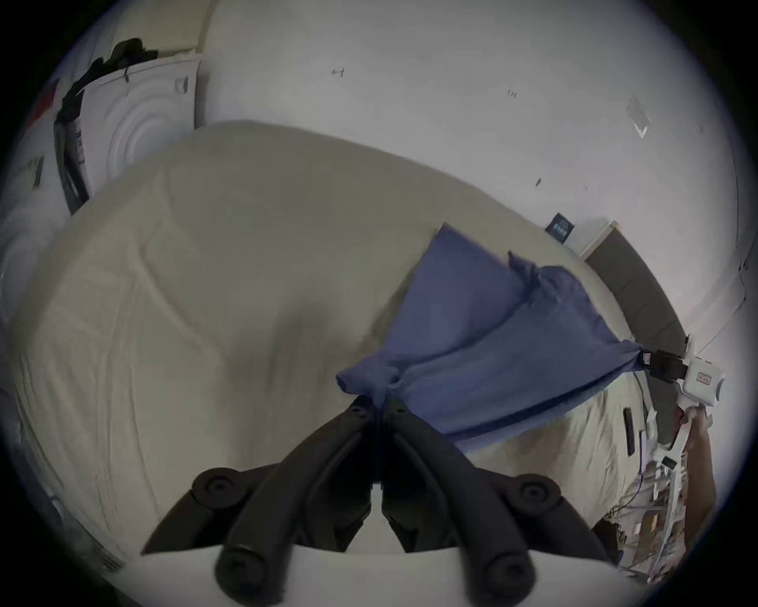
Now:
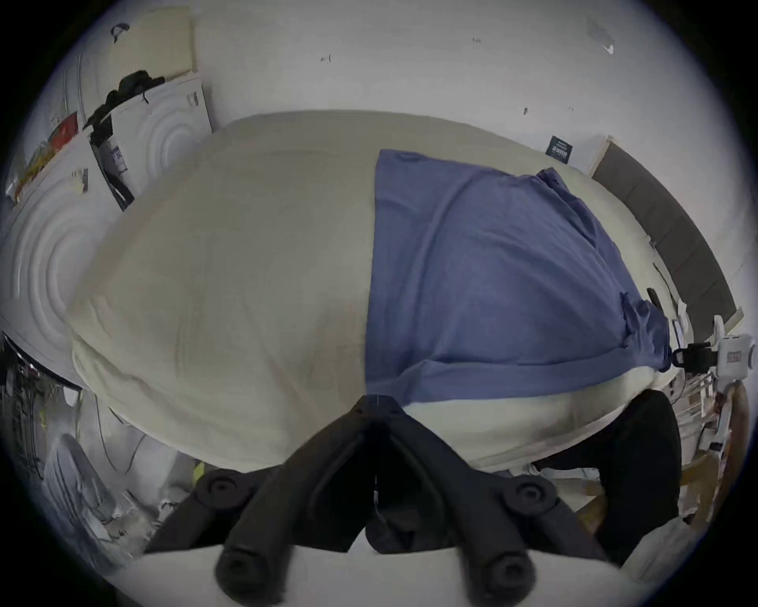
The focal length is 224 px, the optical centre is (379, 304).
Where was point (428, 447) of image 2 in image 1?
on the gripper
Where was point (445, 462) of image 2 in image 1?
on the gripper
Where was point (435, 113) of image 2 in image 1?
[441, 165]
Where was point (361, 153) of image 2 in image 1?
[336, 230]
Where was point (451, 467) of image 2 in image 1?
on the gripper
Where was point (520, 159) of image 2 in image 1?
[526, 248]
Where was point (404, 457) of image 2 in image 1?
on the gripper
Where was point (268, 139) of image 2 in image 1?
[229, 168]
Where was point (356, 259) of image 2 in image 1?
hidden
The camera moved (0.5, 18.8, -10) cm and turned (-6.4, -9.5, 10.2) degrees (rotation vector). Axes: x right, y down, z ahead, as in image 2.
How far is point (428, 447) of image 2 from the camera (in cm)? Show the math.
In image 1: it moves with the camera, so can't triangulate
Depth ≈ 6.6 cm
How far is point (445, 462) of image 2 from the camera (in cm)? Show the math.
In image 1: it moves with the camera, so can't triangulate
Depth ≈ 5.8 cm
